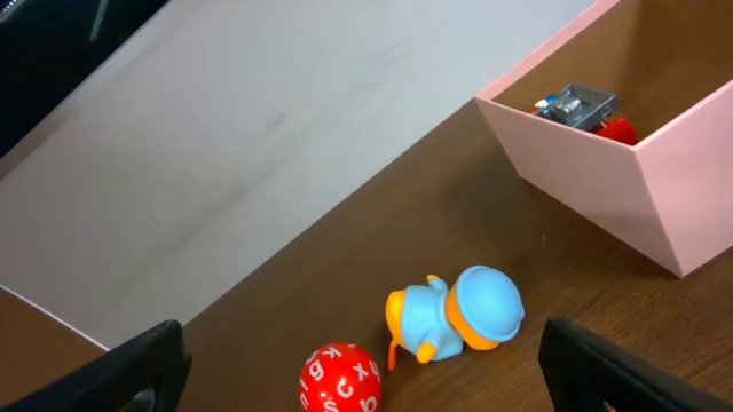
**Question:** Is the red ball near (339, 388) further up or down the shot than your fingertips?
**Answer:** Down.

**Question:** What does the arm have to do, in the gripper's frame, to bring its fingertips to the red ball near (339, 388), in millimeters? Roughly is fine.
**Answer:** 19 mm left, 158 mm down, 107 mm forward.

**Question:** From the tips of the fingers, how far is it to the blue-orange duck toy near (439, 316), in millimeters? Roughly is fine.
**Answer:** Approx. 195 mm.

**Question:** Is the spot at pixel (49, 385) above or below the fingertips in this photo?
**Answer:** Below.

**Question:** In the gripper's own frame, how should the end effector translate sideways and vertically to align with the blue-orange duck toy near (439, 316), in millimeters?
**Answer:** 54 mm right, 123 mm down.

